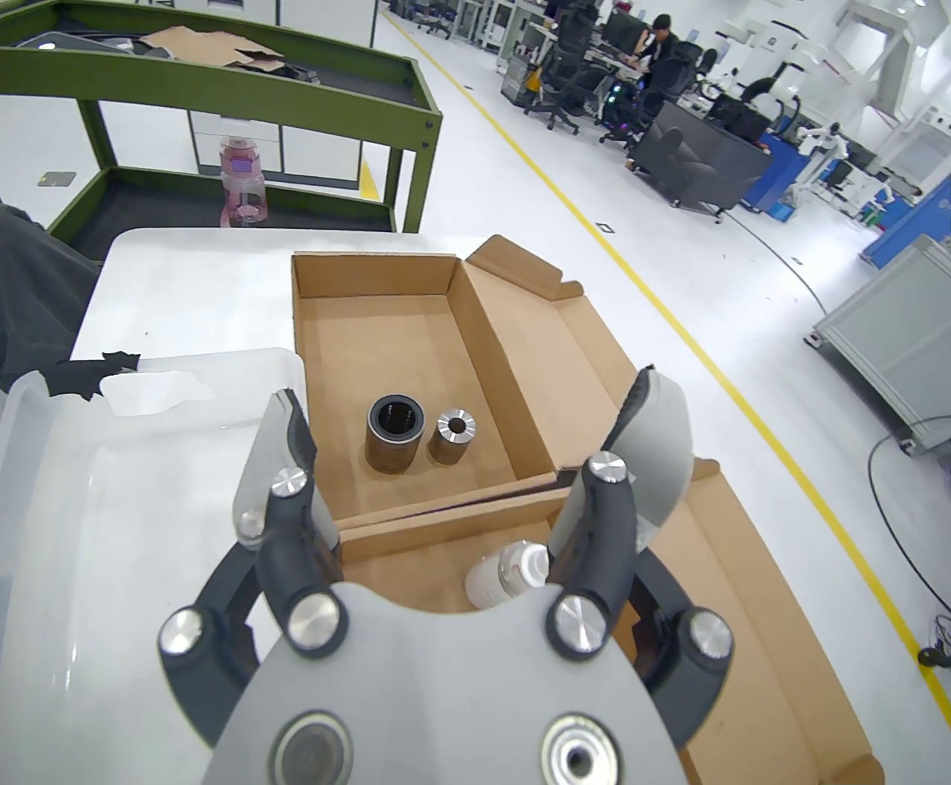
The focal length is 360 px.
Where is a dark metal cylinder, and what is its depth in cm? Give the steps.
Location: (394, 421)
Endpoints: (392, 472), (397, 394)
Span in the image = √((397 − 392)² + (472 − 394)²) = 78 px
Physical span ≈ 7.7 cm
Depth = focal length × physical span / span in the image = 360 × 7.7 / 78 = 35.5 cm
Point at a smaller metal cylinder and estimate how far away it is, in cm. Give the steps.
Location: (454, 432)
Endpoints: (442, 463), (462, 410)
Span in the image = √((462 − 442)² + (463 − 410)²) = 57 px
Physical span ≈ 6.1 cm
Depth = focal length × physical span / span in the image = 360 × 6.1 / 57 = 38.5 cm
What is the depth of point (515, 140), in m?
2.97
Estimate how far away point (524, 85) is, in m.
3.58
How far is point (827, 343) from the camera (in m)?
2.25
